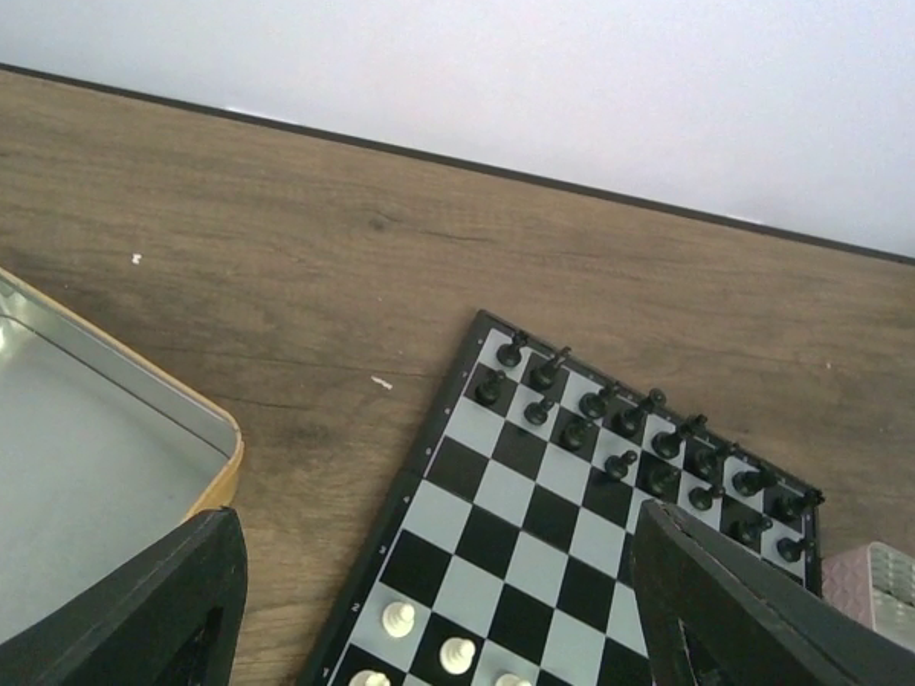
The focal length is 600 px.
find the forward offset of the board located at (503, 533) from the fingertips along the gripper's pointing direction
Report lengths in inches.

Roughly 7.4in.

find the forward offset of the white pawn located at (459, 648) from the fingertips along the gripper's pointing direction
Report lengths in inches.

Roughly 5.0in.

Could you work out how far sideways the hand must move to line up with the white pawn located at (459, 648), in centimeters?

Just about 1.0cm to the right.

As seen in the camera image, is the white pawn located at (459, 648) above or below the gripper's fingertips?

In the camera image, the white pawn located at (459, 648) is below the gripper's fingertips.

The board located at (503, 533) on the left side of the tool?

nope

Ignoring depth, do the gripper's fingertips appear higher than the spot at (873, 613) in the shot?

Yep.

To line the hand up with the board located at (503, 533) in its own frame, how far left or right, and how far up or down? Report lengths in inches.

You'd move 1.5in to the right and 7.1in down.

